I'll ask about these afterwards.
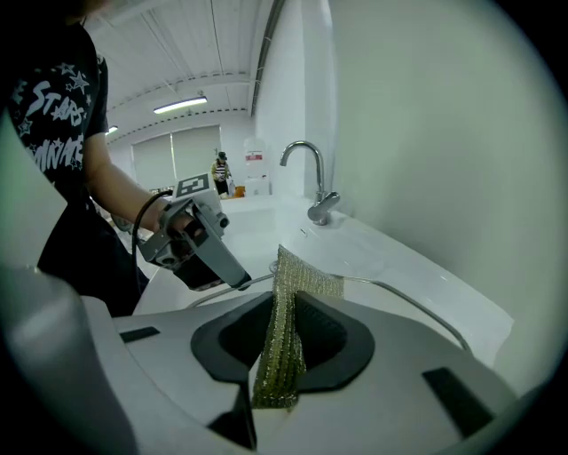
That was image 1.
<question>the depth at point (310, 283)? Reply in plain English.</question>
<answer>The distance from the camera to point (310, 283) comes out to 12.6 cm.</answer>
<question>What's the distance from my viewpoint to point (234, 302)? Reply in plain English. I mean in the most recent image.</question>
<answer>By my estimate, point (234, 302) is 8.3 cm from the camera.</answer>
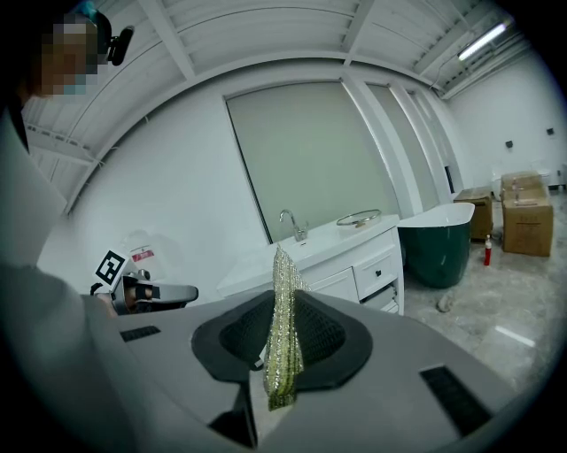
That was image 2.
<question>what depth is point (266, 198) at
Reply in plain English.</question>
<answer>In camera coordinates, point (266, 198) has a depth of 121.1 cm.</answer>
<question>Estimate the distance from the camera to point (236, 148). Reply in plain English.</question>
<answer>The range from the camera to point (236, 148) is 105.4 cm.</answer>
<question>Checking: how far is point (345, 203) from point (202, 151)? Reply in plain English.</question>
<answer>The vector from point (345, 203) to point (202, 151) has a length of 144.4 cm.</answer>
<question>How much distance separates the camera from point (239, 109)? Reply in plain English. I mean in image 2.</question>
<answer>The camera depth at point (239, 109) is 116.4 cm.</answer>
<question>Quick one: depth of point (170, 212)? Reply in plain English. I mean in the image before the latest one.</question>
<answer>The distance between the lens and point (170, 212) is 14.4 cm.</answer>
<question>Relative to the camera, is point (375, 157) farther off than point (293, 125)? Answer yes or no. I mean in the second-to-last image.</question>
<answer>no</answer>
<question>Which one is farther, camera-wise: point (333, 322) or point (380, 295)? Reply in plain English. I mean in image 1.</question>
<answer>Between point (333, 322) and point (380, 295), the greater distance from the camera belongs to point (380, 295).</answer>
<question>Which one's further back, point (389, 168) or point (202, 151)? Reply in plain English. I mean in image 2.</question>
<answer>Between point (389, 168) and point (202, 151), the one lying at greater depth is point (389, 168).</answer>
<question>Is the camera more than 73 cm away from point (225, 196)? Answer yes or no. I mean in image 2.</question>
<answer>yes</answer>
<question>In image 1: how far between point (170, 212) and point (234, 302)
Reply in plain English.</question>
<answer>The vector from point (170, 212) to point (234, 302) has a length of 14.9 cm.</answer>
